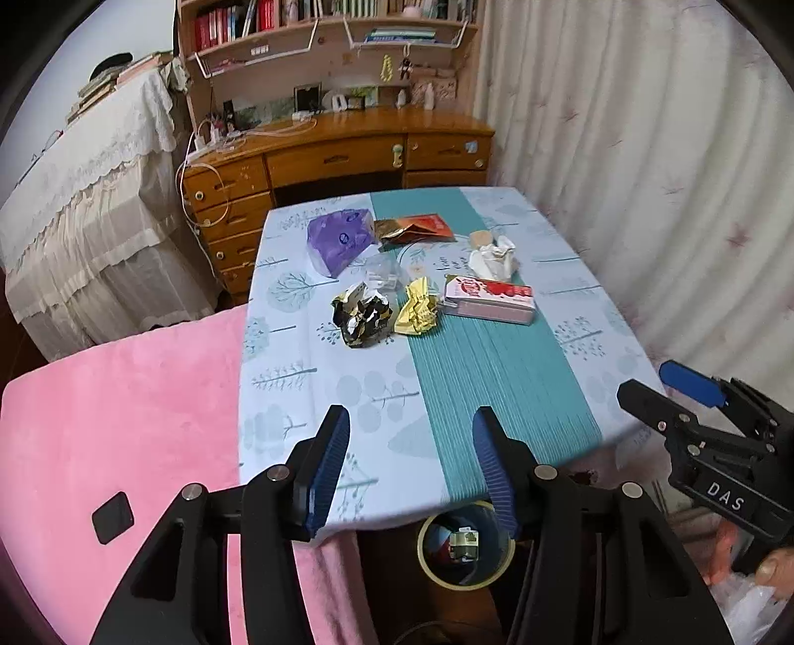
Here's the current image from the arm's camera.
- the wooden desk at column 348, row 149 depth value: 93.6 cm
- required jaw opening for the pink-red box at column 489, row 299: 6.3 cm
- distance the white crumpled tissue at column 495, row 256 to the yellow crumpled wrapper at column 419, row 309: 16.8 cm
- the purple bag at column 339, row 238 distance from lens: 51.2 cm
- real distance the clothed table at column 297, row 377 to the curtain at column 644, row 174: 78.7 cm
